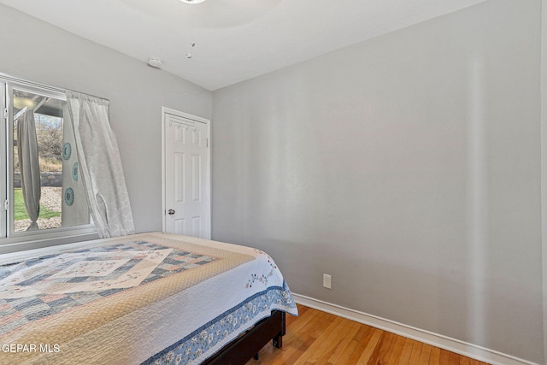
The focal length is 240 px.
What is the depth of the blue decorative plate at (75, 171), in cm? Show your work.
Endpoints: (75, 162), (75, 181)
Physical size ≈ 16.8 cm
Apparent size = 181 - 162 = 19 px
Distance = focal length × physical size / apparent size = 240 × 16.8 / 19 = 212.2 cm
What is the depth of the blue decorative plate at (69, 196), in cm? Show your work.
Endpoints: (69, 187), (69, 206)
Physical size ≈ 16.8 cm
Apparent size = 206 - 187 = 19 px
Distance = focal length × physical size / apparent size = 240 × 16.8 / 19 = 212.2 cm
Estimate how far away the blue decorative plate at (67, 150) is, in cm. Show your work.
Endpoints: (67, 142), (67, 160)
Physical size ≈ 15.6 cm
Apparent size = 160 - 142 = 18 px
Distance = focal length × physical size / apparent size = 240 × 15.6 / 18 = 208.0 cm
